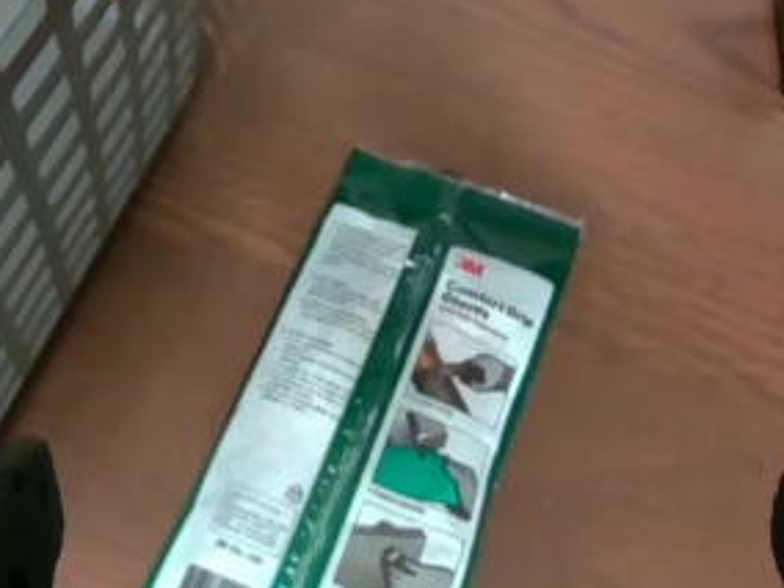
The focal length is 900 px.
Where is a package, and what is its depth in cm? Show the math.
Pixel: (324, 547)
Endpoints: (237, 405), (491, 490)
Size in the image = √((491 − 237)² + (490 − 405)²) = 268 px
Actual size ≈ 13.0 cm
Depth = focal length × actual size ÷ size in the image = 900 × 13.0 ÷ 268 = 43.7 cm
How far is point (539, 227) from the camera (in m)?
0.51
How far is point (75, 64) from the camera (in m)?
0.31
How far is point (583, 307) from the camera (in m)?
0.50
